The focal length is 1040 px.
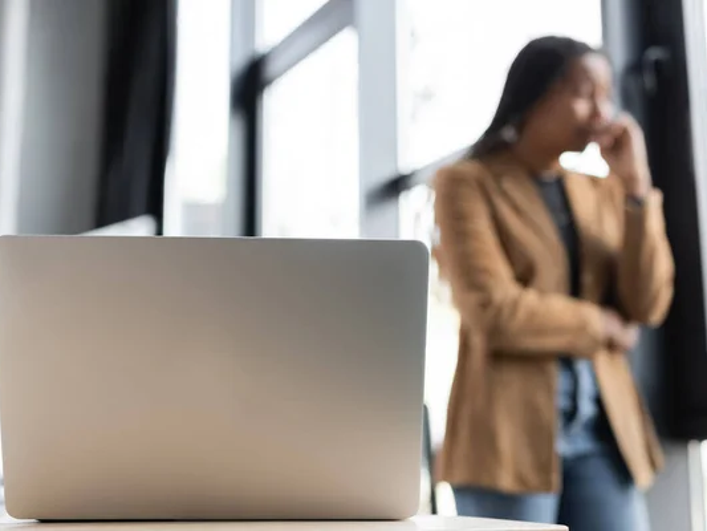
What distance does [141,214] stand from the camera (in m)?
4.17

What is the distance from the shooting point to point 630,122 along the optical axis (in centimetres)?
192

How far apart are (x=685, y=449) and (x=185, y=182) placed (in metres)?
2.67

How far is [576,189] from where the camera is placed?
193 centimetres

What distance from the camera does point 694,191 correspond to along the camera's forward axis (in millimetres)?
2027

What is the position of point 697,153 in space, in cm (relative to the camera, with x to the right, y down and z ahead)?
(68, -22, 204)

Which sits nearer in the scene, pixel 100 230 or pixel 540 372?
pixel 540 372

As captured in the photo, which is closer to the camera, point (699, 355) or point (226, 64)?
point (699, 355)

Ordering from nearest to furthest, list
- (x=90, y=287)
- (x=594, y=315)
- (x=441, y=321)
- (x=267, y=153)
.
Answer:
(x=90, y=287)
(x=594, y=315)
(x=441, y=321)
(x=267, y=153)

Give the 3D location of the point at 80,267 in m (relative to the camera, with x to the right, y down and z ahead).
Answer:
(-0.26, 0.00, 0.98)

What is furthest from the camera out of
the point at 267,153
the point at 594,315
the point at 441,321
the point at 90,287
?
the point at 267,153

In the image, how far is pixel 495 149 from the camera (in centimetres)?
199

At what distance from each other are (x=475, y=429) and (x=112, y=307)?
100cm

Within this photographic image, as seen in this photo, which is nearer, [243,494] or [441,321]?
[243,494]

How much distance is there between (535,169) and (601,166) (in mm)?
339

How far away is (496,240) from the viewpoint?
1.88 m

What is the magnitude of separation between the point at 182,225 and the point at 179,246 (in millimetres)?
3297

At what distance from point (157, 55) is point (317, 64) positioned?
1000 mm

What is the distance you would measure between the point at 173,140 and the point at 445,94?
1.62 metres

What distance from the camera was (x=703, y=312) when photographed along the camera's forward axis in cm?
200

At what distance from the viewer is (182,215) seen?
424 cm

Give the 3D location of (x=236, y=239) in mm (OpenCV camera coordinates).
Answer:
(-110, -24, 983)

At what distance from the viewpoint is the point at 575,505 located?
180 cm
